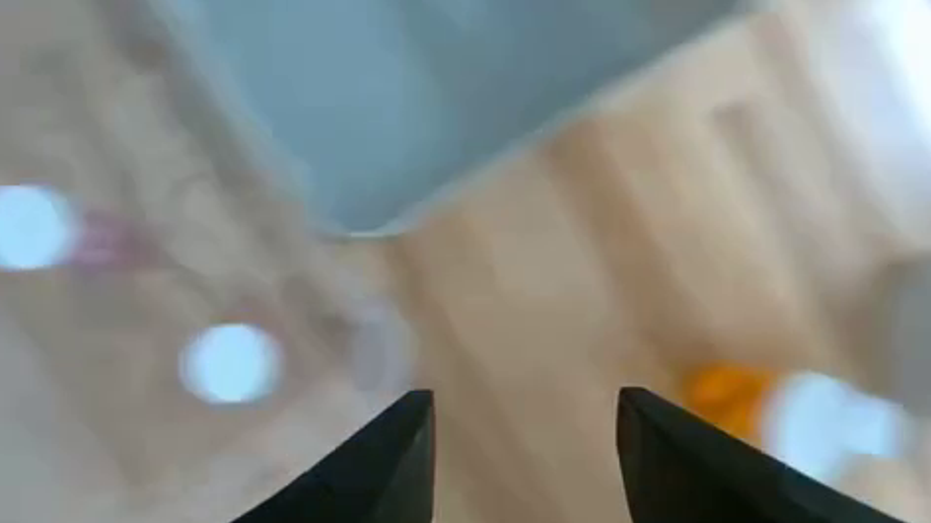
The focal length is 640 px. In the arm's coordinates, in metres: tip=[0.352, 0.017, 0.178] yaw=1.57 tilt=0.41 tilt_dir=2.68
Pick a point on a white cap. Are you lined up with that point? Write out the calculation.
White cap: pixel (20, 227)
Where the gripper would land: (422, 351)
Error right in the picture ~ -0.132 m
Error up in the picture ~ 0.043 m
Picture right, in the arm's axes = (cos(yaw), sin(yaw)) = (cos(1.57), sin(1.57)) = (0.001, 1.000)
Picture up, in the arm's axes = (-sin(yaw), cos(yaw)) = (-1.000, 0.001)
Move = error right * picture right + error up * picture up = -0.132 * (0.001, 1.000) + 0.043 * (-1.000, 0.001) = (-0.043, -0.132) m
Goal = tip + move = (0.352, 0.017) + (-0.043, -0.132) = (0.309, -0.115) m
Distance to move = sqrt((-0.043)**2 + (-0.132)**2) = 0.139 m
Lined up (within 0.02 m)? 0.139 >= 0.02, so no
